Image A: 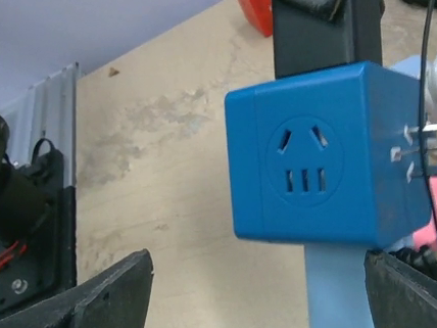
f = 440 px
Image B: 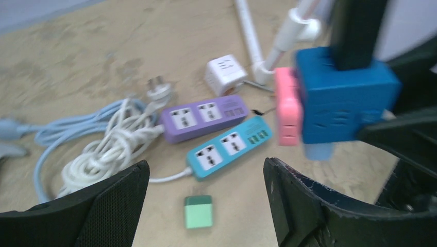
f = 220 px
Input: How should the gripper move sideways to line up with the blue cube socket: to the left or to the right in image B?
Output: right
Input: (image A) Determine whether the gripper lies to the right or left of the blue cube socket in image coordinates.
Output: left
